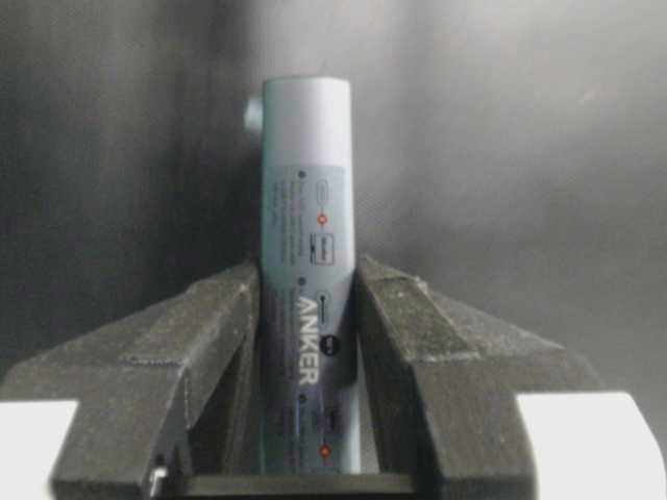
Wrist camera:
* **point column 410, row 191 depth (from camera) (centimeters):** 20
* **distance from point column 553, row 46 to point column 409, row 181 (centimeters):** 7
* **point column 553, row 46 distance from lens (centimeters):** 21
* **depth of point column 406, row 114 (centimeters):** 20
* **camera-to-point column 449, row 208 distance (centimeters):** 20
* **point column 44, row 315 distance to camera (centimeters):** 19
